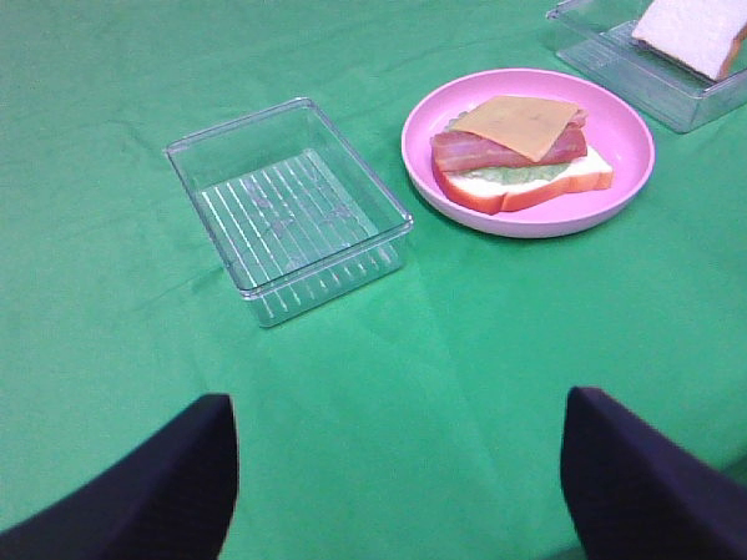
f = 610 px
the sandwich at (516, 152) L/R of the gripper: right
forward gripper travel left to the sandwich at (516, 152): 408 mm
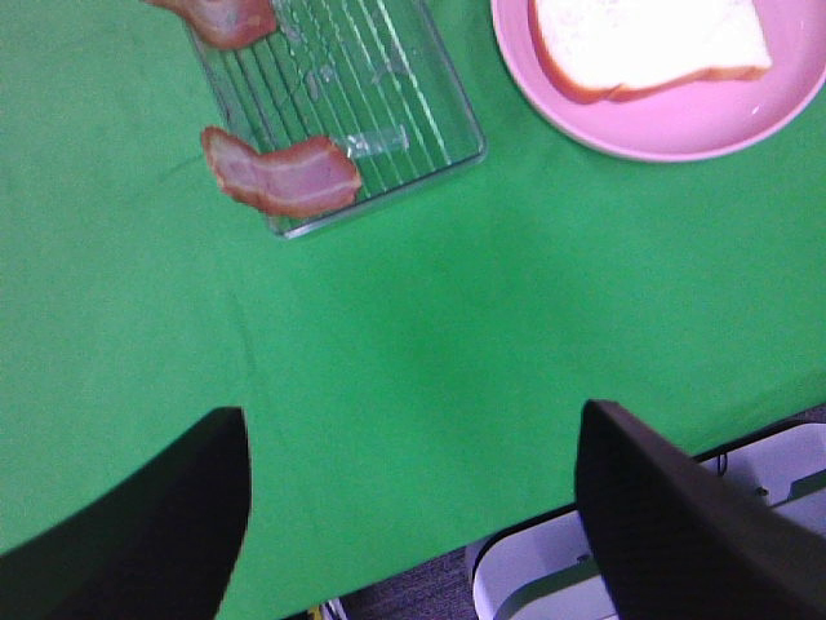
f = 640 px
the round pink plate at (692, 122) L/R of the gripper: right
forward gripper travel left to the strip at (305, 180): 296 mm
